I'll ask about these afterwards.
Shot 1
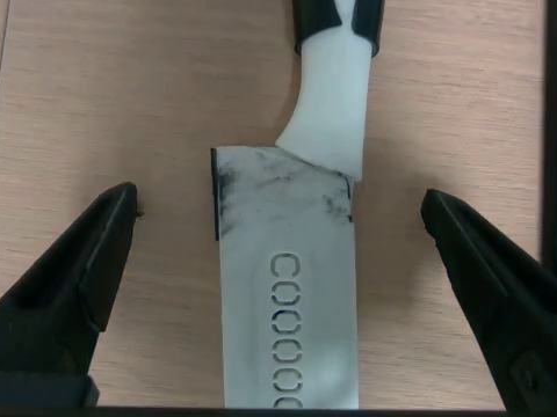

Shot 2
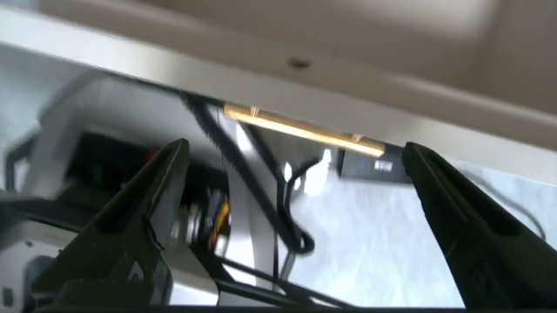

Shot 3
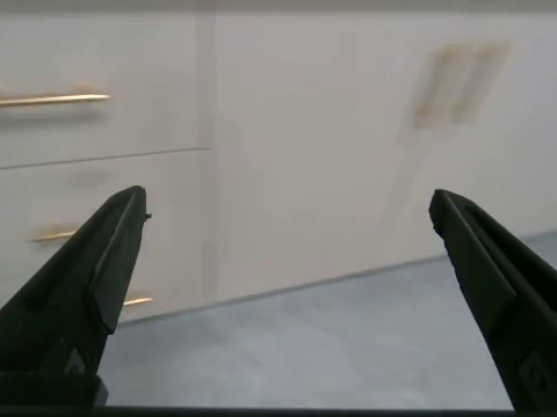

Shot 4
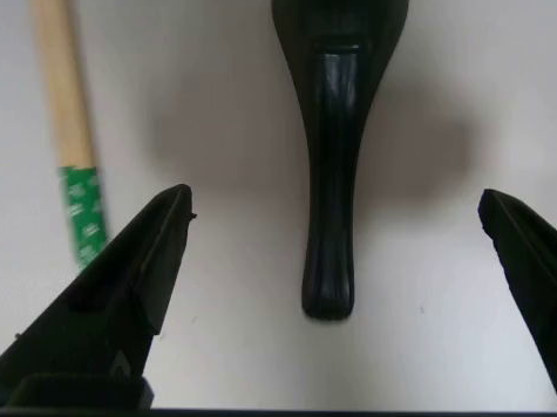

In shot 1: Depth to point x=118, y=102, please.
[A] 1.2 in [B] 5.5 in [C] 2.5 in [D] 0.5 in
[B]
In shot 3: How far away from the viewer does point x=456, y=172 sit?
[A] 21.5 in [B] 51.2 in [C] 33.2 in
[C]
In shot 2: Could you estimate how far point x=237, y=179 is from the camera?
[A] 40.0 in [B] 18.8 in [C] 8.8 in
[B]
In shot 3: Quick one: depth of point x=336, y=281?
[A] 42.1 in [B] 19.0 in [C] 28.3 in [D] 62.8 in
[A]
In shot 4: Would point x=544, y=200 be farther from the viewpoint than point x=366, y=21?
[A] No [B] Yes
[B]
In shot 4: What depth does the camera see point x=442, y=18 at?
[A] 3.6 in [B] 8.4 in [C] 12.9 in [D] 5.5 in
[D]
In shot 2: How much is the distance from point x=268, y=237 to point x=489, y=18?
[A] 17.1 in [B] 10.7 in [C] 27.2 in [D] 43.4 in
[A]
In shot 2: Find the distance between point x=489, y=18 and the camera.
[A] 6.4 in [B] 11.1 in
[B]
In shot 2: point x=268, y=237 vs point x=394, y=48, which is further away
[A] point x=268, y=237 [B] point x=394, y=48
[A]
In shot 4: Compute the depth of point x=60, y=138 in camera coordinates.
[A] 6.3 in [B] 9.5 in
[A]
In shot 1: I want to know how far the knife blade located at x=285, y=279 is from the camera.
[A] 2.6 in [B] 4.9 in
[B]
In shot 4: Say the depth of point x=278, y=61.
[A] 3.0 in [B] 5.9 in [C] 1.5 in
[B]
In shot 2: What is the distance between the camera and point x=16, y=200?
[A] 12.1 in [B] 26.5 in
[A]
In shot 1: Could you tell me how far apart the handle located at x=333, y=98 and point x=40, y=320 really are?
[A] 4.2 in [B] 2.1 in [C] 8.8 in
[A]
